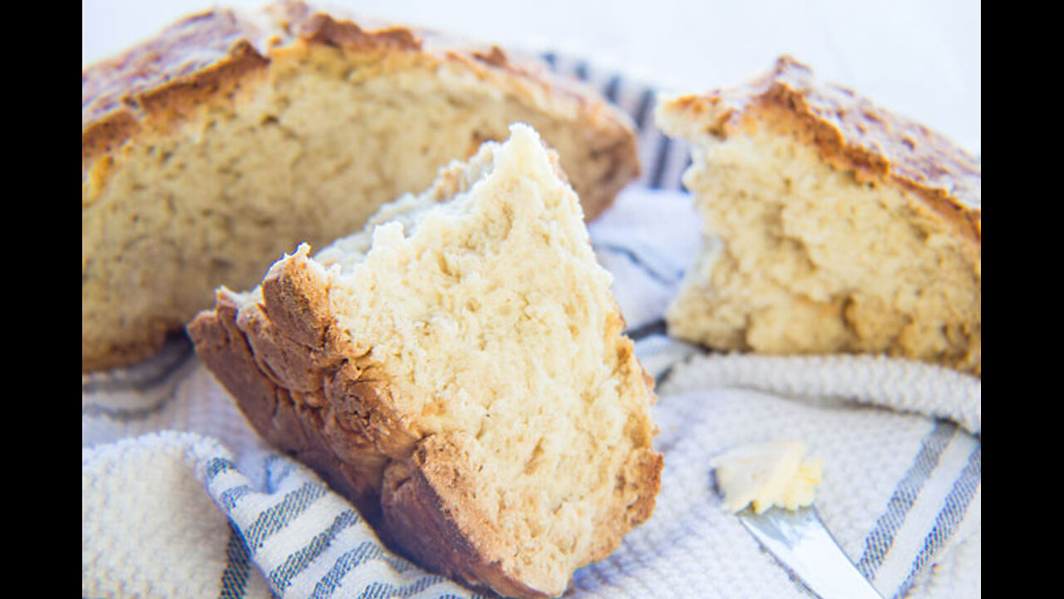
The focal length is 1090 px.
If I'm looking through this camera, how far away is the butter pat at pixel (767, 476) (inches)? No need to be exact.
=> Around 10 in.
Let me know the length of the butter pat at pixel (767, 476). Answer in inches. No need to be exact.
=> Around 1 in.
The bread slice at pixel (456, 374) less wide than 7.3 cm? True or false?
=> False.
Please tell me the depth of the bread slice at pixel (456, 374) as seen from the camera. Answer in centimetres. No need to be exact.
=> Around 23 cm.
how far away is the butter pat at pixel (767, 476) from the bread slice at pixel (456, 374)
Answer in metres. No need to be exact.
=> Around 0.09 m.
